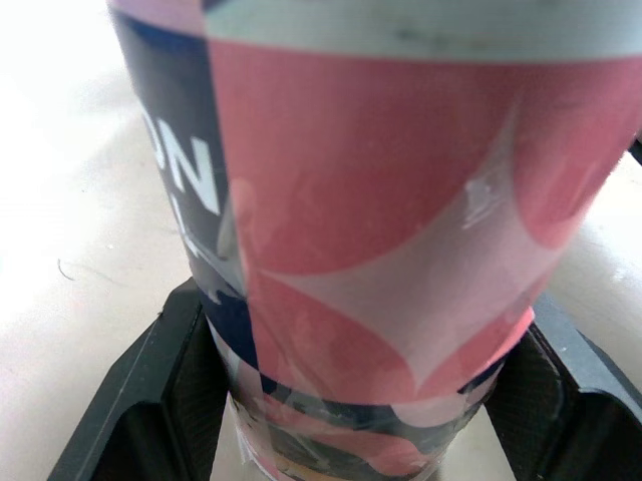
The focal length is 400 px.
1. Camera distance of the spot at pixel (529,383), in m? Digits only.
0.065
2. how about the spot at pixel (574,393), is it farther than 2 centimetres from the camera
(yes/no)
Yes.
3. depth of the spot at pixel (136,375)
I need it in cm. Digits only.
6.1
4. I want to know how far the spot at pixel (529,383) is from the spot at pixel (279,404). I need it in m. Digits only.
0.042
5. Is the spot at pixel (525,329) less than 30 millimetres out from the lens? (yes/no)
No.
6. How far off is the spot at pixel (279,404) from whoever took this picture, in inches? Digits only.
2.4
